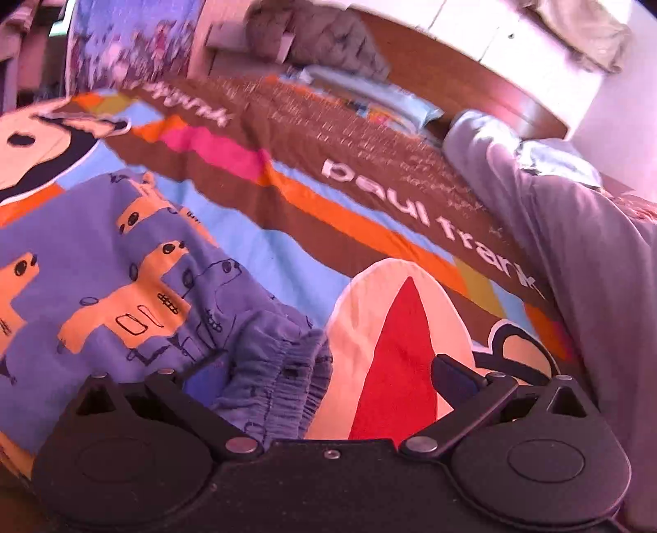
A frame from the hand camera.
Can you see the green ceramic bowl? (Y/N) N.
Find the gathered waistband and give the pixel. [279, 369]
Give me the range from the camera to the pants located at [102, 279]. 13.4cm.
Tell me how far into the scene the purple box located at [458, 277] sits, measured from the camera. No purple box visible.
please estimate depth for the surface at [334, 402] 16.4cm.
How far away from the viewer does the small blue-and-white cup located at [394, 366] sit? Small blue-and-white cup not visible.
